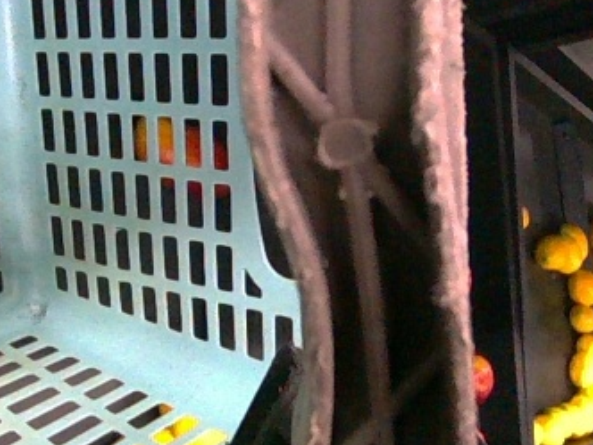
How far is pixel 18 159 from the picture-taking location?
342mm

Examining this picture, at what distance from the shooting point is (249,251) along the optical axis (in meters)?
0.281

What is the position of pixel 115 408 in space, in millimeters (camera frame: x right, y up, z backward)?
(-77, -79, -300)

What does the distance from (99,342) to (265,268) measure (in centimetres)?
10.5

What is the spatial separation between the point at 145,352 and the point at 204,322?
3.9 cm

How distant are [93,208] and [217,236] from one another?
0.246ft

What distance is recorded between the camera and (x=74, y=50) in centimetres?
31.2

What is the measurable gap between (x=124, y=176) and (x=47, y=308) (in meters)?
0.091

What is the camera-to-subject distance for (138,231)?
314 mm

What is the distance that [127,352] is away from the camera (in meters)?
0.330

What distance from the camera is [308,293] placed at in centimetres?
7.0

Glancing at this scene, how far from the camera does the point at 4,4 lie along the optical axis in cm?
32.6

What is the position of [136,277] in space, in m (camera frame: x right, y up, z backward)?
(-0.072, -0.025, -0.321)

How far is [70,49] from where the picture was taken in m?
0.313

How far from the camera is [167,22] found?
0.920 feet

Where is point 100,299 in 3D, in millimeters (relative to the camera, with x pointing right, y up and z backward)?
(-94, -37, -340)

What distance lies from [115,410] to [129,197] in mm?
91
